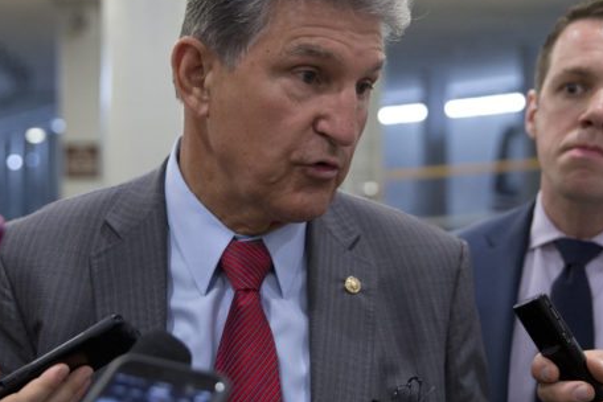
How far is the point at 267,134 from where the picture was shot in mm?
1657

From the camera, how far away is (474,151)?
19.0 metres

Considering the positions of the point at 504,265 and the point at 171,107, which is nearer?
the point at 504,265

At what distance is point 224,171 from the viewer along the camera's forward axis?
1.75 m

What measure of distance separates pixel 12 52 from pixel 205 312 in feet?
46.4

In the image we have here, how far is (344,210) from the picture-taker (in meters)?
1.94

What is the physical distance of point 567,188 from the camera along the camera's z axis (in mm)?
2229

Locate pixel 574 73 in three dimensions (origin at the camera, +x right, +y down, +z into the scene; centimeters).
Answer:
(71, -33, 229)

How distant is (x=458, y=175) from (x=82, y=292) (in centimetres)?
1602

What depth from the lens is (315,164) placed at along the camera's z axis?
166 centimetres

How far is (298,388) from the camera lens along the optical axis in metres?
1.63

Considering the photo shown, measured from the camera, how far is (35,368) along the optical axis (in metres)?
1.29

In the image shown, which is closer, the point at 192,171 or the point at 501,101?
the point at 192,171

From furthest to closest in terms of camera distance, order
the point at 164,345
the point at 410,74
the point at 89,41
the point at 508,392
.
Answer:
the point at 410,74
the point at 89,41
the point at 508,392
the point at 164,345

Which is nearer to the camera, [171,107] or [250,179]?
[250,179]

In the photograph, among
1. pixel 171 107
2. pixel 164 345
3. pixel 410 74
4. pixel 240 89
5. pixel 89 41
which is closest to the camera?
pixel 164 345

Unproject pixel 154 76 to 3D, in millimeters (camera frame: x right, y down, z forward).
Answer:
(-928, -786, 5502)

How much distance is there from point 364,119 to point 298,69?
0.59 feet

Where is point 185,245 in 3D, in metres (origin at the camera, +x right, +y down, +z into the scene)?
(-0.23, 0.09, 1.75)

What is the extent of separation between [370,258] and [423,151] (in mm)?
15465

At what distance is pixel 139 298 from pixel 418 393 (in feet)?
1.85

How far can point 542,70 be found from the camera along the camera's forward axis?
8.19 ft

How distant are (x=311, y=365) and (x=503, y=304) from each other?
75cm
